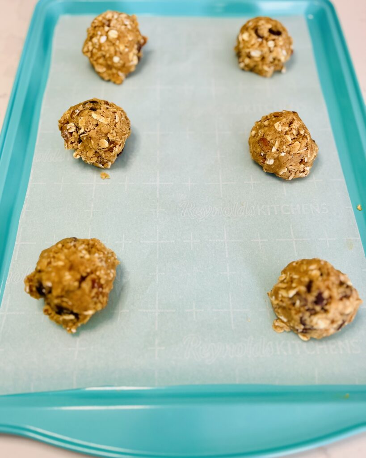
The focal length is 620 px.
(1) For the oatmeal cookie dough at [73, 281], is its width over 93 mm? Return JSON.
Solution: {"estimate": false}
(2) What distance is the cookie dough ball at [313, 299] from the camera at in millimeters? Return JSON.
Solution: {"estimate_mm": 343}
(3) So how far away from us is the oatmeal cookie dough at [73, 281] in this picture in millimeters? Return JSON.
Solution: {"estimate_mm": 342}
(4) how wide the cookie dough ball at [313, 299] is in millimeters? Return JSON.
Solution: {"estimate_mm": 51}
